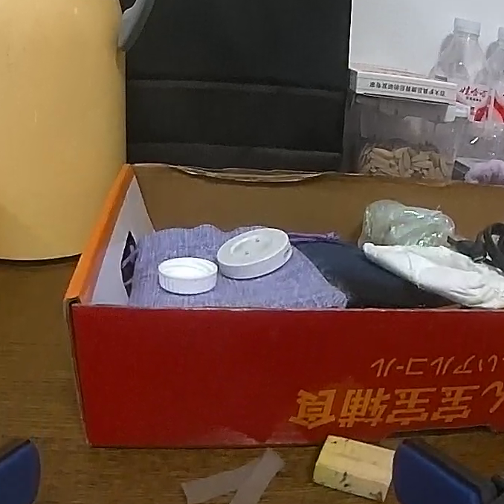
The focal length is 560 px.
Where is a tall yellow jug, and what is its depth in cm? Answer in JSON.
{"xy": [44, 36], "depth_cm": 33.9}
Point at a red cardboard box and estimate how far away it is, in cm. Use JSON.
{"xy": [160, 379], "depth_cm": 21.1}
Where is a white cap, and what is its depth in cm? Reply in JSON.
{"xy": [181, 275], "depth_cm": 27.3}
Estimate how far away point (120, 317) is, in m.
0.20
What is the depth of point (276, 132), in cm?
51.4
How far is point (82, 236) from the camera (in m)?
0.41
